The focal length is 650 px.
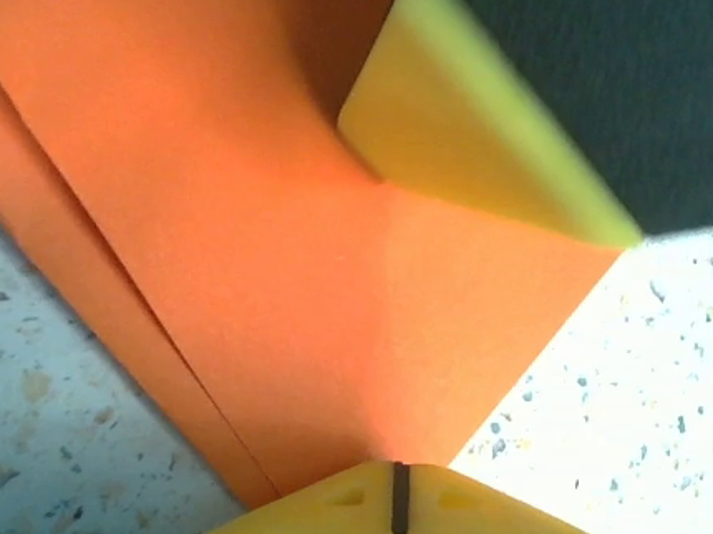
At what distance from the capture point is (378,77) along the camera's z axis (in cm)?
6.8

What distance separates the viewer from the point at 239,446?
0.085 m

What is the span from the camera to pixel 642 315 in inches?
4.99

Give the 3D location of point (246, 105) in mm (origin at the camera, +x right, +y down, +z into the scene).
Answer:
(-14, -21, 84)

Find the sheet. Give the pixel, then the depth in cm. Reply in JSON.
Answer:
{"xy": [244, 181], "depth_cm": 8.4}

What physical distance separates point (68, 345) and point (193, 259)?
0.017 meters

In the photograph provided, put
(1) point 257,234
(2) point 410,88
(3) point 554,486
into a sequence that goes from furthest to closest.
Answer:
(3) point 554,486 → (1) point 257,234 → (2) point 410,88

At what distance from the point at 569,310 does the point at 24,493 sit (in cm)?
8.8

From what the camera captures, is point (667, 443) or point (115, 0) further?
point (667, 443)

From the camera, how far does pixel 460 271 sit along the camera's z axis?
103 mm

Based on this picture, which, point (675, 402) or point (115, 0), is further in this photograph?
point (675, 402)

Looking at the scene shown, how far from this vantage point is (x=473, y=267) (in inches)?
4.09

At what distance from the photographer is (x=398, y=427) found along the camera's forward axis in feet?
0.319

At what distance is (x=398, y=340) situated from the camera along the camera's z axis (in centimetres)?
9.7

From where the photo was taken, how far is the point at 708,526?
0.457 ft

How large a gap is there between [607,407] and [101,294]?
0.306 feet

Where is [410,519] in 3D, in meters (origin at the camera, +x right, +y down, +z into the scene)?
(0.006, 0.028, 0.072)

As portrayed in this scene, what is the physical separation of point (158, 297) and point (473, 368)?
0.169 ft
